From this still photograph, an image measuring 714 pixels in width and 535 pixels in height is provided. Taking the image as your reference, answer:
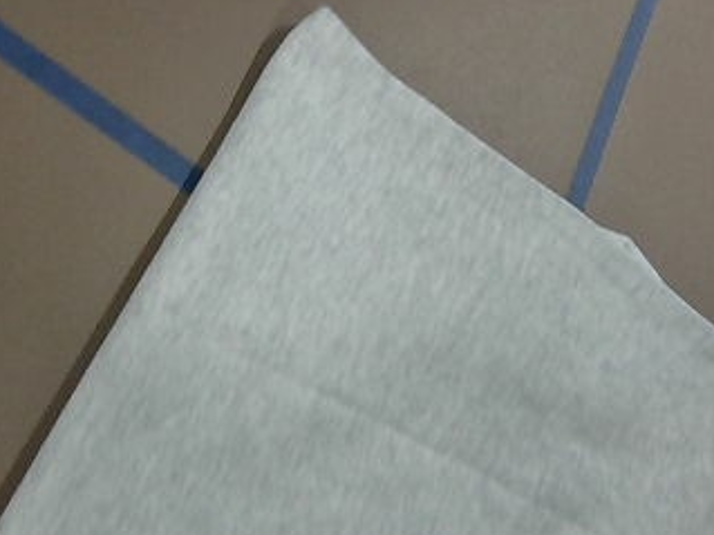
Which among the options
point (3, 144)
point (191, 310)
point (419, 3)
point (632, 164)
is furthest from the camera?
point (632, 164)

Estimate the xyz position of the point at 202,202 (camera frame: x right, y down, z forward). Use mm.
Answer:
(-51, -21, 338)

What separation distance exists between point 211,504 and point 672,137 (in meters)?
0.270

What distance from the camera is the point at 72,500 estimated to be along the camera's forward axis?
11.82 inches

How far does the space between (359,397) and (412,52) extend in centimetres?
13.4

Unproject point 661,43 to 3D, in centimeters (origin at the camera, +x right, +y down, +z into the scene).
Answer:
(13.8, -10.2, 47.5)

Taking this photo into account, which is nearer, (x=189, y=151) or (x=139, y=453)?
(x=139, y=453)

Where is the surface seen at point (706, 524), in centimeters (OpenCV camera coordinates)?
(14.2, 10.4, 43.6)

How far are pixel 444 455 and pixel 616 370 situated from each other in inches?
3.70

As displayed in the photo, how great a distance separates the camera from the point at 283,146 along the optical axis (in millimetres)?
359

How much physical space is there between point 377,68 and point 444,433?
0.445ft

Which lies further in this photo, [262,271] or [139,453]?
[262,271]

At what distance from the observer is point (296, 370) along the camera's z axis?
347 mm

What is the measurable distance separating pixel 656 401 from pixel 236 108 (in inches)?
8.43

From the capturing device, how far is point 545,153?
1.395 feet

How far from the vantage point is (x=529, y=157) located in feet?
1.379

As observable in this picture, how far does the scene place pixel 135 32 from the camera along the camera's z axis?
33.6 cm

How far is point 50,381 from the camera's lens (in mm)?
302

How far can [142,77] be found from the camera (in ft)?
1.097

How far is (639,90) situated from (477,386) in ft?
0.540

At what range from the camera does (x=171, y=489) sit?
0.317m

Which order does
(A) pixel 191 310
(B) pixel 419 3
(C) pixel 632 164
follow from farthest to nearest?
(C) pixel 632 164
(B) pixel 419 3
(A) pixel 191 310
